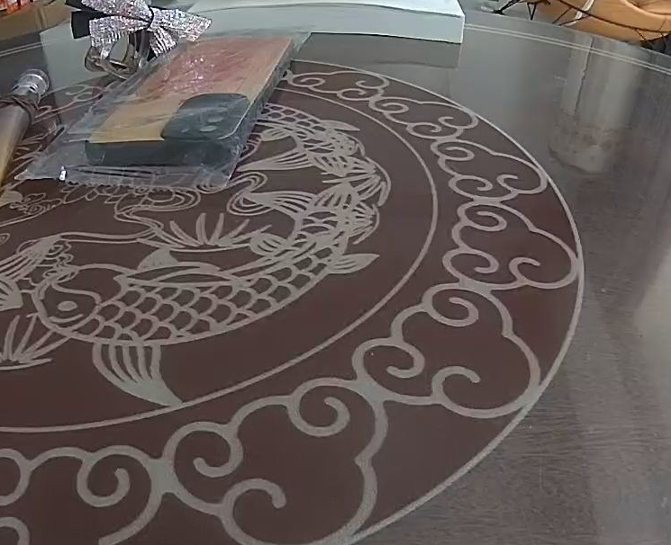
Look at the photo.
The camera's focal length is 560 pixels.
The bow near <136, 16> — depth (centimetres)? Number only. 29.6
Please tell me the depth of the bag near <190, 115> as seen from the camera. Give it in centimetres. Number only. 24.5
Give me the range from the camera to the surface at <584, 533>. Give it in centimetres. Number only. 11.2
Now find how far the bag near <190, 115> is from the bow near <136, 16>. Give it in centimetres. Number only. 11.1
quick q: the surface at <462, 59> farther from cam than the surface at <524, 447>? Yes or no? Yes
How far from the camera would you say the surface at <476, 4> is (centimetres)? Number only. 247.1
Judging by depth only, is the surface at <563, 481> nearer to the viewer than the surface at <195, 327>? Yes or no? Yes
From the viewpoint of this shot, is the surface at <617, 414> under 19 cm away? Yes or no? Yes
